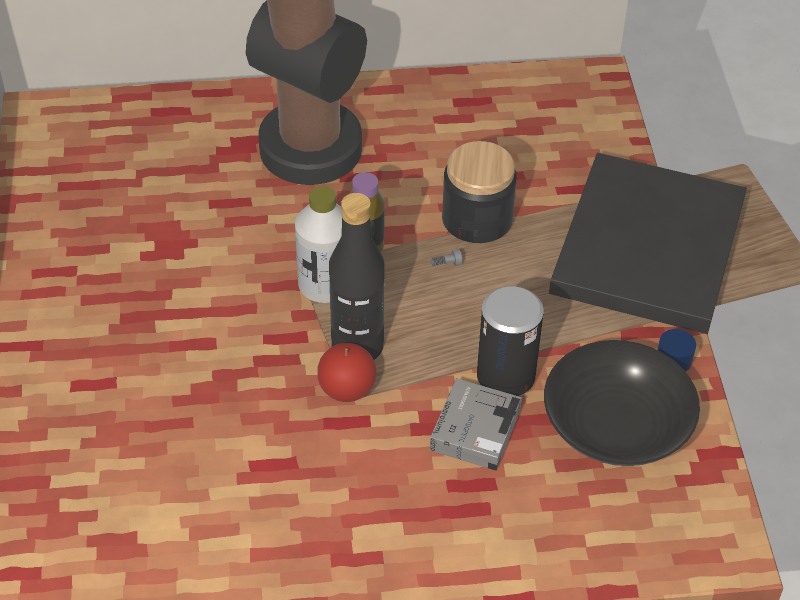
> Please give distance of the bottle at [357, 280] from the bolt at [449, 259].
22 cm.
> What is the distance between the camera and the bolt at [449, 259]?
190 cm.
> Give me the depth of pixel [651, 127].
304 cm.
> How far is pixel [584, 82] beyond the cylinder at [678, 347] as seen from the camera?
34 cm.
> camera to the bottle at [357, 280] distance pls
170 cm.
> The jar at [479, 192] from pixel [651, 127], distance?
126 cm.
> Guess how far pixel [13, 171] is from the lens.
201 cm.
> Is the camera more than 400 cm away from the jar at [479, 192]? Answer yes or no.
No.
